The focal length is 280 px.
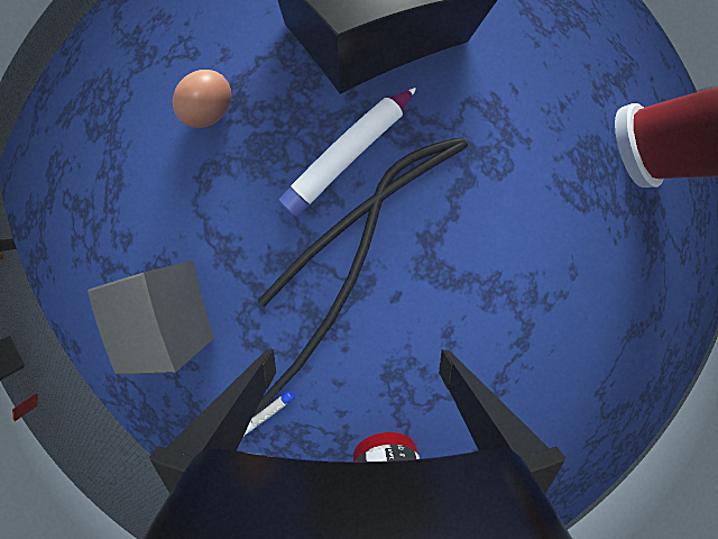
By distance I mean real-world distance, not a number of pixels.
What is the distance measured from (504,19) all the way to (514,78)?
0.224 feet

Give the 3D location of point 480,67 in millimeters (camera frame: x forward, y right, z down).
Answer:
(159, 92, -152)

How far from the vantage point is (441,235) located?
0.176 meters

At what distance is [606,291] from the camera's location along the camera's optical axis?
7.47 inches

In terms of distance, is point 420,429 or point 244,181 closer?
point 244,181

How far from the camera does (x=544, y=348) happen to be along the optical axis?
7.61 inches

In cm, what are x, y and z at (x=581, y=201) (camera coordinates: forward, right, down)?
(17.7, 18.6, -5.7)

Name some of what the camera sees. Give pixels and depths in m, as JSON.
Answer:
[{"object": "ball", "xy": [202, 98], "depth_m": 0.123}, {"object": "pen", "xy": [270, 410], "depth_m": 0.182}, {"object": "block", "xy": [152, 319], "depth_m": 0.118}, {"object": "marker", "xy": [343, 153], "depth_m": 0.151}]

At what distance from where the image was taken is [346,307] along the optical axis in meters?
0.180

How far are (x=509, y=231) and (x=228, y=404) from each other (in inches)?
7.64

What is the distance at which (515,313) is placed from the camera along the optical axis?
0.187 meters

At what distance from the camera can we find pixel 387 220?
0.173 meters

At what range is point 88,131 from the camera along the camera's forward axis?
5.82 inches

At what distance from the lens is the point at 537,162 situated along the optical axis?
0.171 m

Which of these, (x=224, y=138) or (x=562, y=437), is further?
(x=562, y=437)

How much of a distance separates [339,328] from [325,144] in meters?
0.120

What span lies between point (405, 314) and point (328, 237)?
0.072 m

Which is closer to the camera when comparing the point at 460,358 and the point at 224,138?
the point at 224,138
